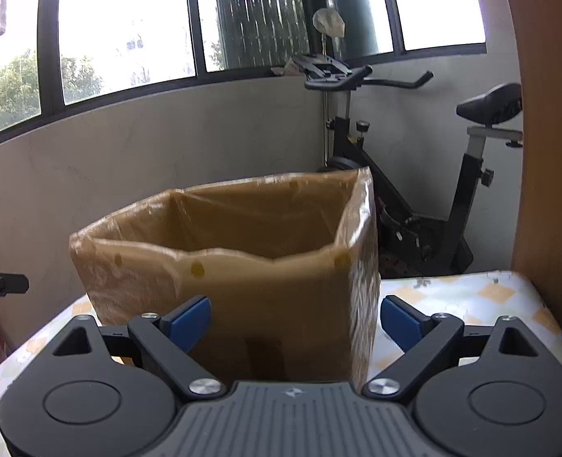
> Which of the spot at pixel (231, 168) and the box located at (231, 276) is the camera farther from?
The spot at pixel (231, 168)
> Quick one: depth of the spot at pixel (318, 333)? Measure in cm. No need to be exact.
18cm
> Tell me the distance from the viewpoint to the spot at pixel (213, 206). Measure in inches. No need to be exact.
16in
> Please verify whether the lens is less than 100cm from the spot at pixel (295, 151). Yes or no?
No
